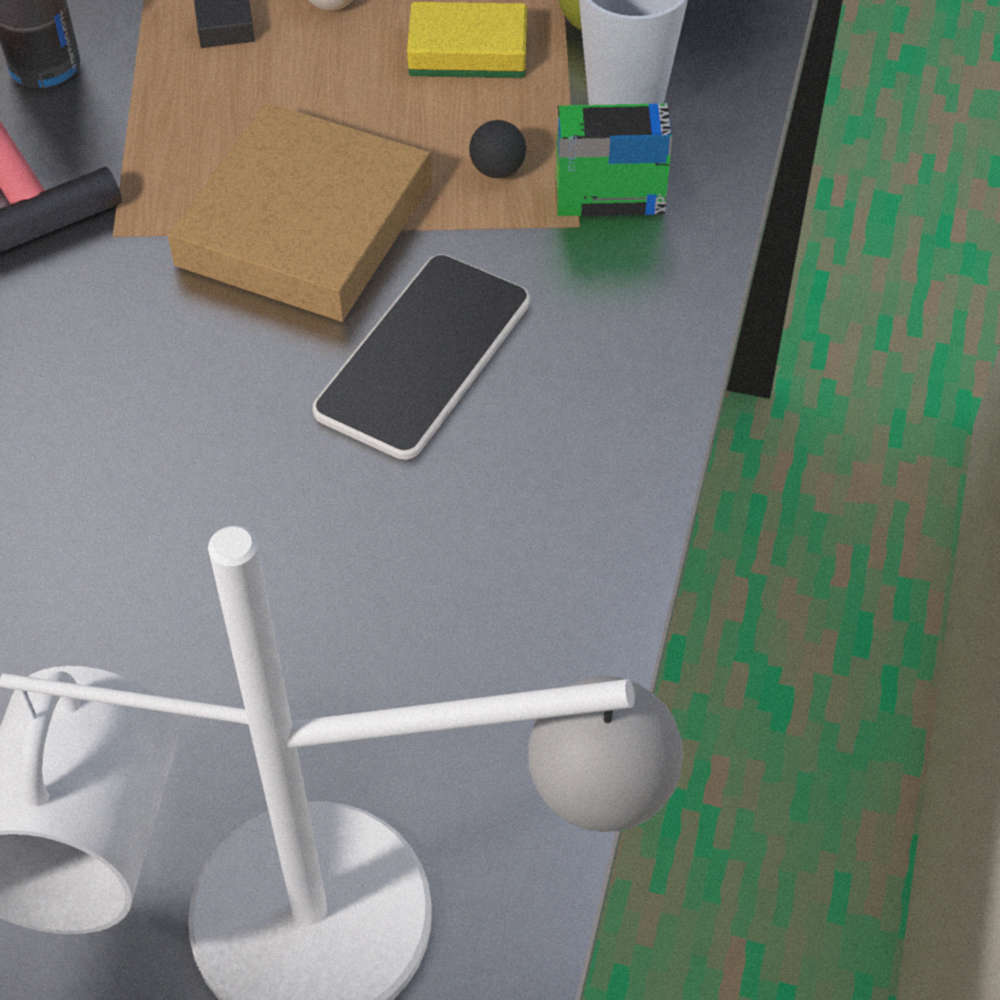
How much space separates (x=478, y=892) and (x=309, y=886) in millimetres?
105

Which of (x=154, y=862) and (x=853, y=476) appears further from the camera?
(x=853, y=476)

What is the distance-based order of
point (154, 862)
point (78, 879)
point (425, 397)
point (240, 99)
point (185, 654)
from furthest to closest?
1. point (240, 99)
2. point (425, 397)
3. point (185, 654)
4. point (154, 862)
5. point (78, 879)

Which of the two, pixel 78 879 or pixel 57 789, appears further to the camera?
pixel 78 879

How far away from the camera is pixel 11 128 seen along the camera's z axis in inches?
52.45

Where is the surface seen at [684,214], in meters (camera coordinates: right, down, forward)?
(0.127, -0.196, 1.280)

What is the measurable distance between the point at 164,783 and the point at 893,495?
4.953ft

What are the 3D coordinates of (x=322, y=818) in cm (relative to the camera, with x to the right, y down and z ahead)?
(-9.5, 17.1, 99.9)

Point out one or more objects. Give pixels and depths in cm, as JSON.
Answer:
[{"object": "mug", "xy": [79, 802], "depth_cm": 84.2}, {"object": "phone", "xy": [421, 356], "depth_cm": 119.6}]

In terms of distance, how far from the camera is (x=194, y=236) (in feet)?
4.022

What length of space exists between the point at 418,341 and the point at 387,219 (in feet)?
0.306

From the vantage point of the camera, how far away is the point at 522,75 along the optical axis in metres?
1.357

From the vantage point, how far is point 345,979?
946 millimetres

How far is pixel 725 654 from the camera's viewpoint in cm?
213.1

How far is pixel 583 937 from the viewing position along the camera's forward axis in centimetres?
97.4

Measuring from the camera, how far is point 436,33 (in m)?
1.351

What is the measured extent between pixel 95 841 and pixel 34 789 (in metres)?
0.037

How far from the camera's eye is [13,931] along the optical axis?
97.7 cm
